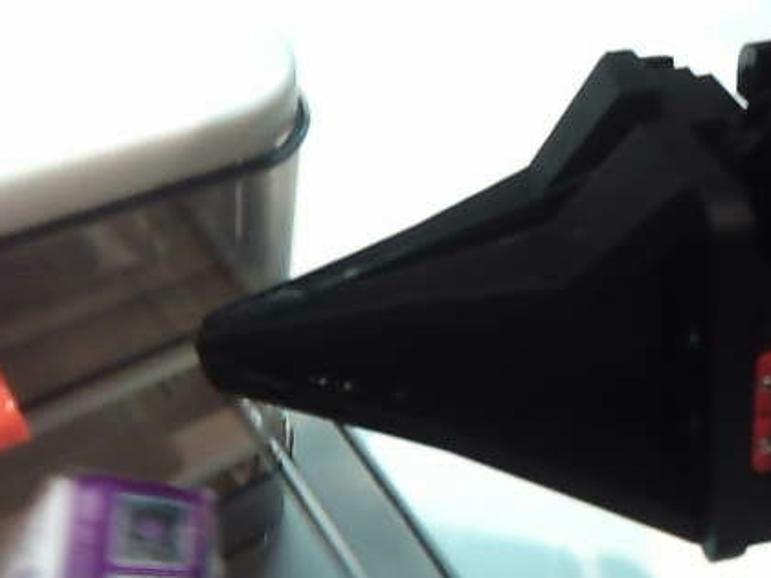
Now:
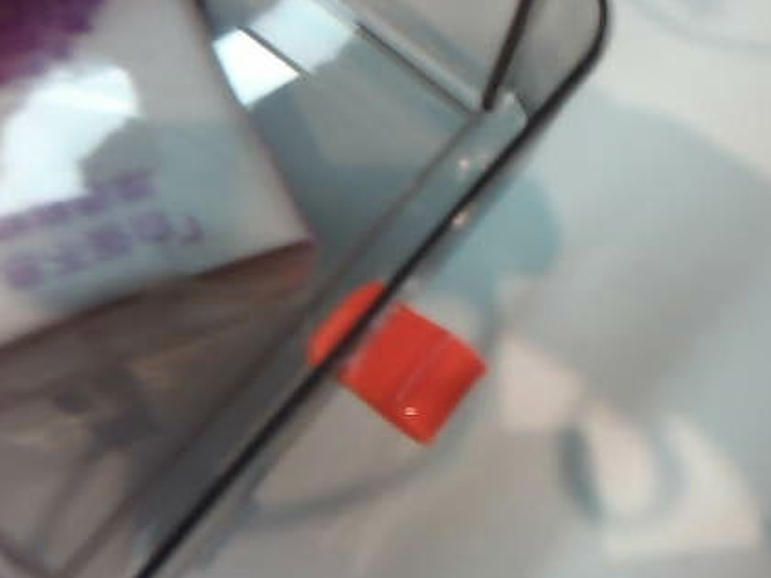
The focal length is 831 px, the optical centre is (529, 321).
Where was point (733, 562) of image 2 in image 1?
out of view
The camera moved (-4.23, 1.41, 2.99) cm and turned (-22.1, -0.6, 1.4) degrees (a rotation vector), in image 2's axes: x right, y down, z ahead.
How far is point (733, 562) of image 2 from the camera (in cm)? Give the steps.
In image 1: out of view, so can't triangulate
Estimated depth ~ 21.1 cm
